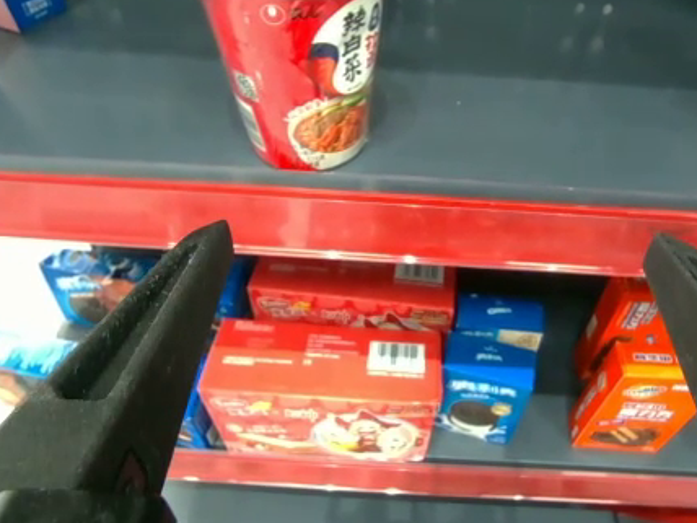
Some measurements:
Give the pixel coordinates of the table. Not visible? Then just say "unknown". unknown
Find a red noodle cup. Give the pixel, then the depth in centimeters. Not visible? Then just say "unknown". column 305, row 65, 26.4 centimeters
